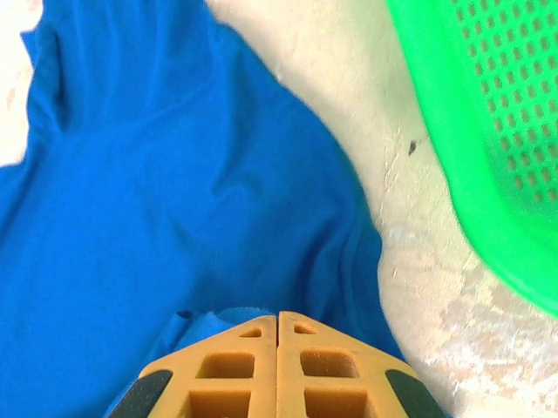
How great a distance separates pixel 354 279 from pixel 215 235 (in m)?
0.10

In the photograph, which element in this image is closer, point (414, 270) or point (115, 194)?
point (414, 270)

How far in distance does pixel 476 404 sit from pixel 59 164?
35.5cm

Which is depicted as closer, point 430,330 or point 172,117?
point 430,330

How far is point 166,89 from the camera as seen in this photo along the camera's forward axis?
26.7 cm

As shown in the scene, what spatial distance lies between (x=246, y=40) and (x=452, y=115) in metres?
0.18

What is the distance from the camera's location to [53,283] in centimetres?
29.5

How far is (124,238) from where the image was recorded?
27.4 cm

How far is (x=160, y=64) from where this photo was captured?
0.27 m

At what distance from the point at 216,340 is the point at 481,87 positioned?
20.8 centimetres

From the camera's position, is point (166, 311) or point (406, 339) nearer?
point (406, 339)

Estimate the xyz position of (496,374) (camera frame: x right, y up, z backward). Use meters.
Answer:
(0.125, -0.095, -0.194)

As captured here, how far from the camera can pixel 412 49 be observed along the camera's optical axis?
0.12 meters

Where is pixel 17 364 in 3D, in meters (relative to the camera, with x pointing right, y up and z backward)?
(-0.230, -0.139, -0.301)

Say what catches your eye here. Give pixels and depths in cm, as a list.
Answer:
- blue cloth [173,200]: 26.0 cm

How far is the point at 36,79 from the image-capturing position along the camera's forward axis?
0.30m

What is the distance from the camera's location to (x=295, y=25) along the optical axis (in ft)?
0.80

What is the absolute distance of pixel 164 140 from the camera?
26.5cm
